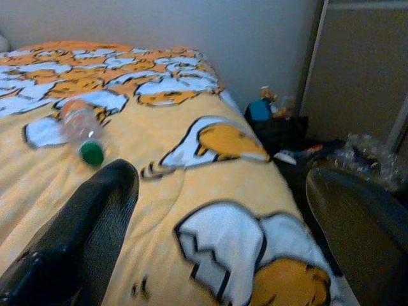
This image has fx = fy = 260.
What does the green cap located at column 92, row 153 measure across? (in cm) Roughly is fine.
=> Roughly 3cm
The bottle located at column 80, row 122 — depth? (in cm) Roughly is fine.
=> Roughly 38cm
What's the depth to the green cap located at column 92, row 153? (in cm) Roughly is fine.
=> Roughly 32cm
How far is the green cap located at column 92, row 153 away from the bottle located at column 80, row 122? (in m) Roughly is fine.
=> Roughly 0.09m
